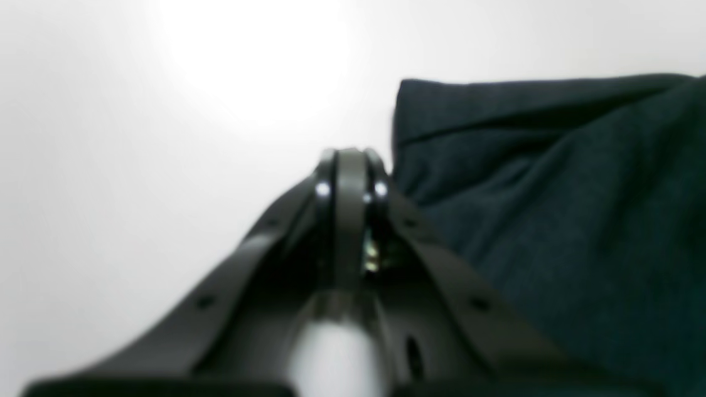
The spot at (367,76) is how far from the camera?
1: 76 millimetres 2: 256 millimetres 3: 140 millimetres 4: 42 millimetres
3: 140 millimetres
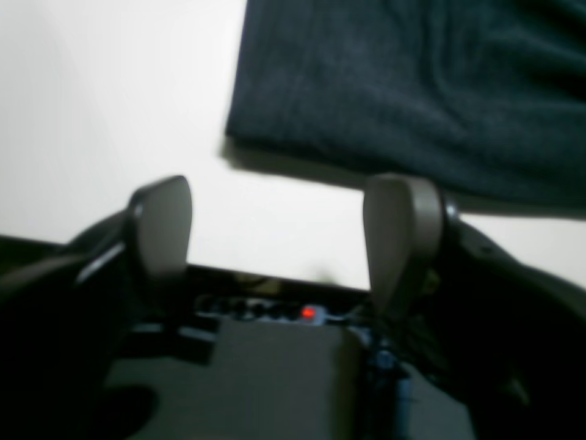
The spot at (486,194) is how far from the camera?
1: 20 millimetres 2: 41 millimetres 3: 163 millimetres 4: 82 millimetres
3: 163 millimetres
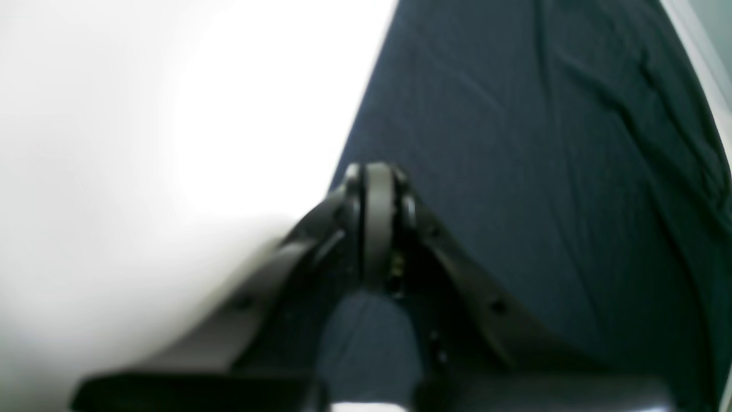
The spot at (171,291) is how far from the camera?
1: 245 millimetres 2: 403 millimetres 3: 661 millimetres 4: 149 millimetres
4: 149 millimetres
